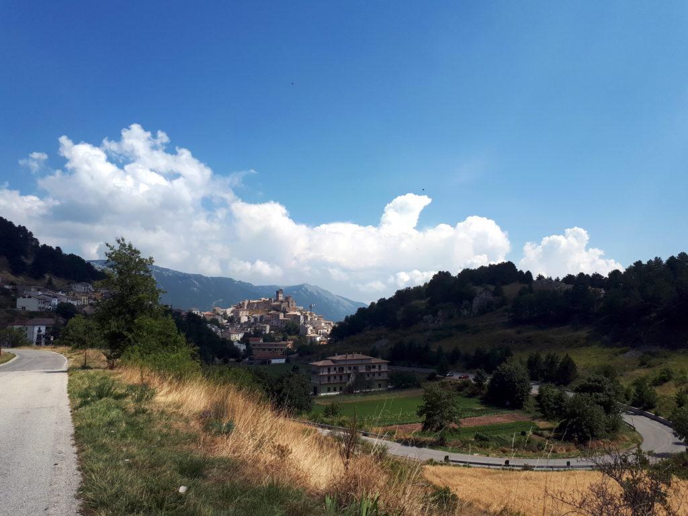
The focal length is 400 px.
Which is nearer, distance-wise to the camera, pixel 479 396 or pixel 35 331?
pixel 479 396

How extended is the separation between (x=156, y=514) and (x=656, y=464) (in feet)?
16.0

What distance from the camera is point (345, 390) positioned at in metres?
75.2

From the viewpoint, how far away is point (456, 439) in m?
38.1

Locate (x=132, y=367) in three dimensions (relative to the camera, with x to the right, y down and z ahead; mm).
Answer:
(-8153, 4199, 15555)

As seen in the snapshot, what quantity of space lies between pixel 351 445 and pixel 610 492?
2530 mm

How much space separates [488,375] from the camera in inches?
2842

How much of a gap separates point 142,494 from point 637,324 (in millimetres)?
95962

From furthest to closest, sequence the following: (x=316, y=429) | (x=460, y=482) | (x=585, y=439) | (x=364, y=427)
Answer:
1. (x=585, y=439)
2. (x=460, y=482)
3. (x=316, y=429)
4. (x=364, y=427)

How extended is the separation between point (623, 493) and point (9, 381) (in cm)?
1749

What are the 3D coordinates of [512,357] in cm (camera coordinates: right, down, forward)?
(3079, 1806, 7369)

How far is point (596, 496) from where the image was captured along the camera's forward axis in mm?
3348

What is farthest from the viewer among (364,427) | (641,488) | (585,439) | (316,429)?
(585,439)

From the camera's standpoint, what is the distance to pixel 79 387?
11.6 meters

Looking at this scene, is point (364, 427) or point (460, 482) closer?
point (364, 427)

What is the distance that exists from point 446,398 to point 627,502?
3919 cm

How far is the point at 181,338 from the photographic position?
20.6 meters

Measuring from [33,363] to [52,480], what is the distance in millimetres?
26280

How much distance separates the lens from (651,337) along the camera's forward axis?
241 feet

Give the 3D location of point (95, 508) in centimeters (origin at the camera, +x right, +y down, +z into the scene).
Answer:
(-217, 219, 353)

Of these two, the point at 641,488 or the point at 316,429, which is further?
the point at 316,429

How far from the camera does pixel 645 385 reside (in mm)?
51719

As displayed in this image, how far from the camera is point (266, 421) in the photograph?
6.84 m
